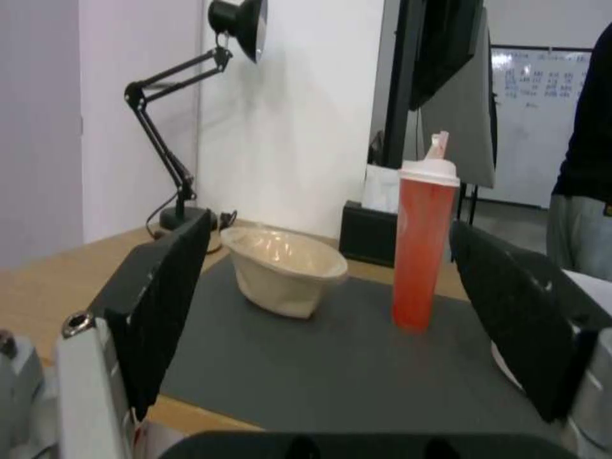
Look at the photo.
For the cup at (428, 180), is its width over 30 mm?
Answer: Yes.
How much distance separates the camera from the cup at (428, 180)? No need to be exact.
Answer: Roughly 42 cm.
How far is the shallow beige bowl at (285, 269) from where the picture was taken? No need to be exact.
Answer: Roughly 41 cm.
